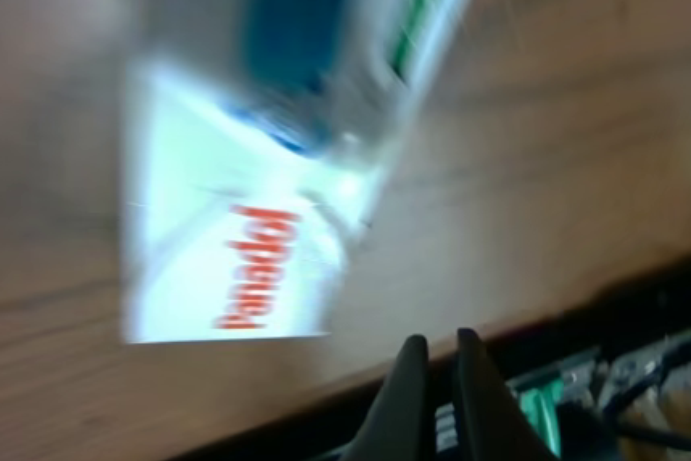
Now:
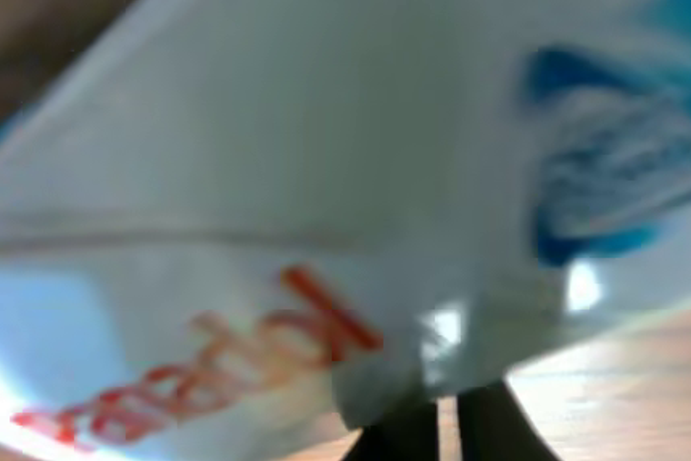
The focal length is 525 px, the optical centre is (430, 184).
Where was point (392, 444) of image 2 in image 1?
on the gripper
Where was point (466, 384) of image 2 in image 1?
on the gripper
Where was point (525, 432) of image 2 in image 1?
on the gripper
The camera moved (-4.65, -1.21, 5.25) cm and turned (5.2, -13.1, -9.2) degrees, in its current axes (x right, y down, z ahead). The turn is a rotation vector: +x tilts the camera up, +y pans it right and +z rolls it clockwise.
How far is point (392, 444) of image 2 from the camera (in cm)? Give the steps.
In image 1: it moves with the camera, so can't triangulate
Depth by eye: about 5.8 cm
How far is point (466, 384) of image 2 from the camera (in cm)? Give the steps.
In image 1: it moves with the camera, so can't triangulate
Depth by eye: about 7.4 cm
